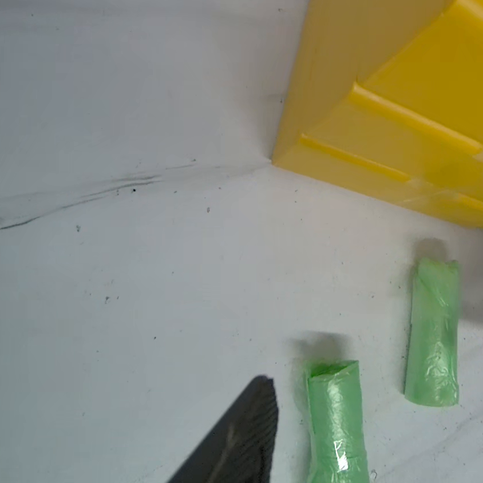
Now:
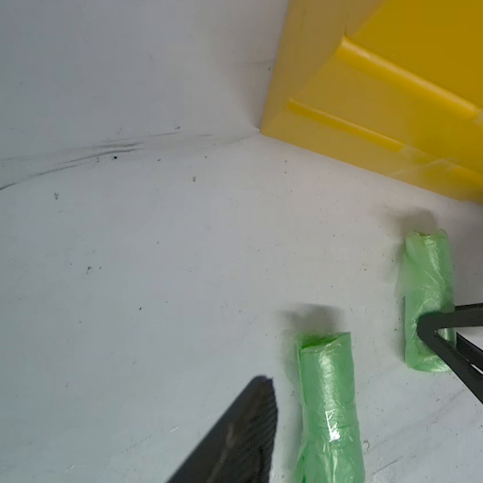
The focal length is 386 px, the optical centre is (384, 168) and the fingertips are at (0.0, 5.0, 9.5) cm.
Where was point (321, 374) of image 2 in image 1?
[330, 403]
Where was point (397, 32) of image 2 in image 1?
[406, 81]
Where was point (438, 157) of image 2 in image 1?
[445, 188]
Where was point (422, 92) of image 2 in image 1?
[430, 132]
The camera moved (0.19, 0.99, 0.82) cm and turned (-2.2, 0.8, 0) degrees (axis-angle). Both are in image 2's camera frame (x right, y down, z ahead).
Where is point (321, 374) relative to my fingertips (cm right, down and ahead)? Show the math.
In image 1: (330, 403)
Lens distortion: small, but non-square pixels can throw off triangulation
Estimated depth ~ 25.9 cm
Right of the camera ~ -4.3 cm
Down from the camera ~ 12.9 cm
From the fingertips = (right, down, depth) - fingertips = (-4.3, 12.9, 25.9) - (0.0, 5.0, 9.5) = (-4.3, 7.9, 16.4) cm
Between the fingers? no
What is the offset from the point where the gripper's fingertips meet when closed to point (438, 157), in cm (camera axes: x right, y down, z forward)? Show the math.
In image 1: (445, 188)
Lens distortion: small, but non-square pixels can throw off triangulation
Estimated depth ~ 27.9 cm
Right of the camera = (x - centre x) * depth / focal length = (438 - 384) * 27.9 / 386 = 3.9 cm
Down from the camera = (y - centre y) * depth / focal length = (157 - 168) * 27.9 / 386 = -0.8 cm
From the fingertips = (right, down, depth) - fingertips = (3.9, -0.8, 27.9) - (0.0, 5.0, 9.5) = (3.9, -5.8, 18.4) cm
Between the fingers? no
